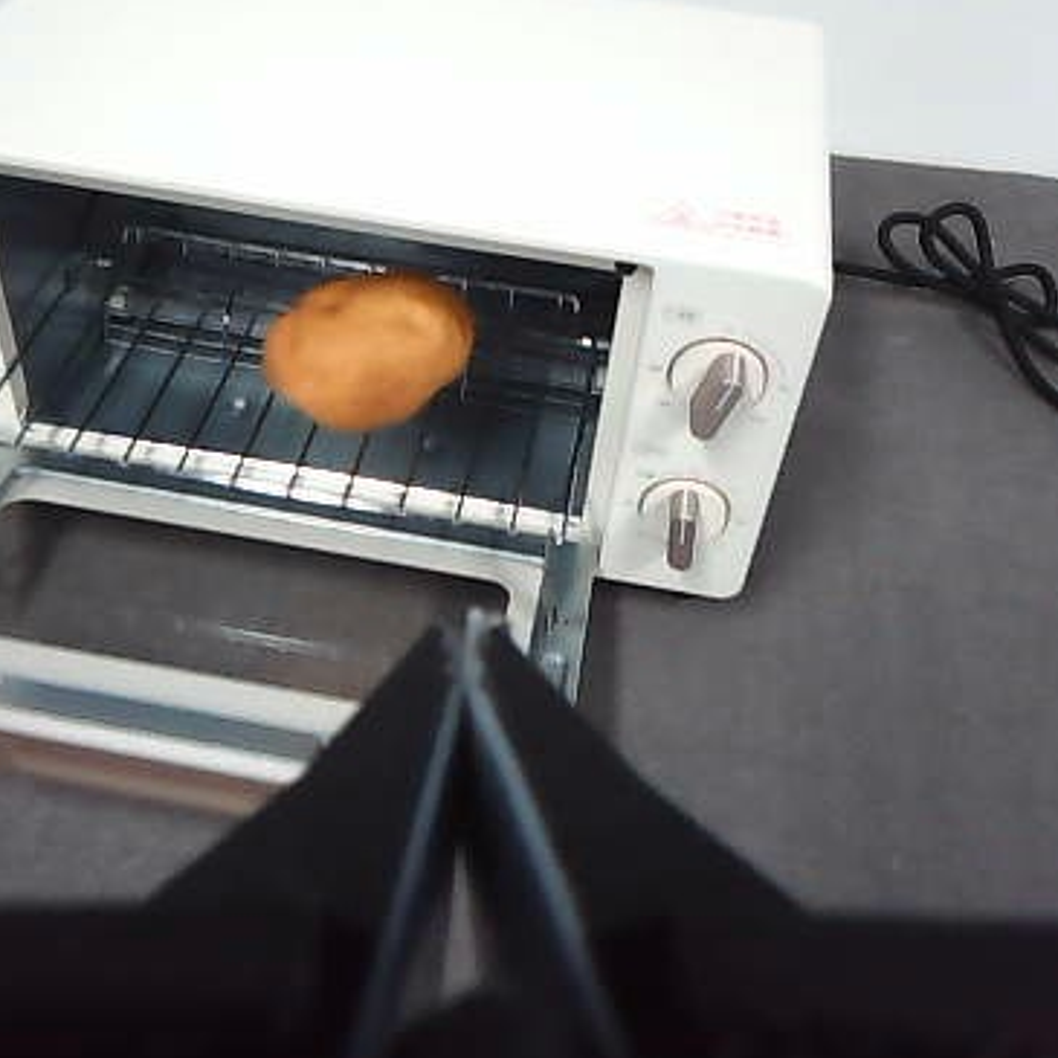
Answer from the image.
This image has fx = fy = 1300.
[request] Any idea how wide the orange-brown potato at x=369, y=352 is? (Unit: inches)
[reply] 3.4
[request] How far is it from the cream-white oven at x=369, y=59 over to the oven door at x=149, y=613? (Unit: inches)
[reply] 10.2
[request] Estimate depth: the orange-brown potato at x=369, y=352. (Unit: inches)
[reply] 20.4
